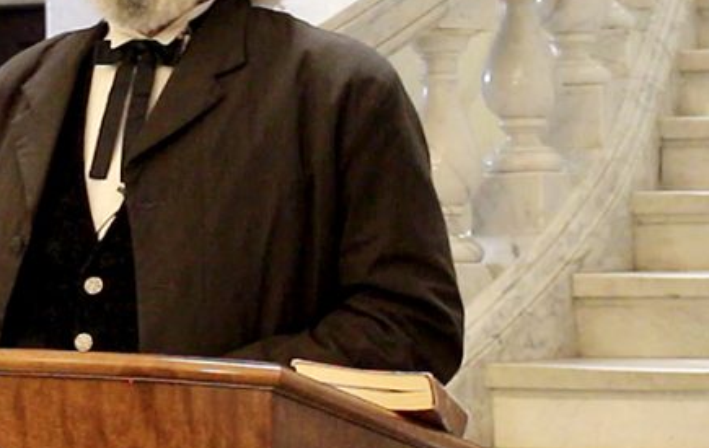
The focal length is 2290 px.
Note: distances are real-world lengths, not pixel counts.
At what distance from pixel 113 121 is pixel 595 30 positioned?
118 inches

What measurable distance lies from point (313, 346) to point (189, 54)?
13.3 inches

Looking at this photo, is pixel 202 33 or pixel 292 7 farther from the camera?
pixel 292 7

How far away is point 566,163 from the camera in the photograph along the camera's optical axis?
511 cm

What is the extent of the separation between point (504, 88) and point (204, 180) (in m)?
2.65

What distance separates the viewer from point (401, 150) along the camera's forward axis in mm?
2294

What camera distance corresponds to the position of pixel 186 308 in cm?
224

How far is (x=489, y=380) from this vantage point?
4629 millimetres

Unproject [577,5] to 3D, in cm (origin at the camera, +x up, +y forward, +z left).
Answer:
(49, 514, -50)

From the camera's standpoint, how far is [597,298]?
16.3 feet

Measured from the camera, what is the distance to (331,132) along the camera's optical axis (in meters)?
2.29

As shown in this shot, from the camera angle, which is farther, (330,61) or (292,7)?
(292,7)

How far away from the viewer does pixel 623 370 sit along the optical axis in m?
4.51

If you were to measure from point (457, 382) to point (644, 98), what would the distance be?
122cm

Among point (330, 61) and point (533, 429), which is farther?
point (533, 429)

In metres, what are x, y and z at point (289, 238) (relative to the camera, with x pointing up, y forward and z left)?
(-0.01, 2.27, 0.06)

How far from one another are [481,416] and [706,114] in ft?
5.01

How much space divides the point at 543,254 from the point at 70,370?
3.19 m

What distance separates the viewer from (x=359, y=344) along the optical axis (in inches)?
86.9

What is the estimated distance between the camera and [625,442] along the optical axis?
4.49 metres

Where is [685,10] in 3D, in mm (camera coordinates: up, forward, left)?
(552, 5983, -852)
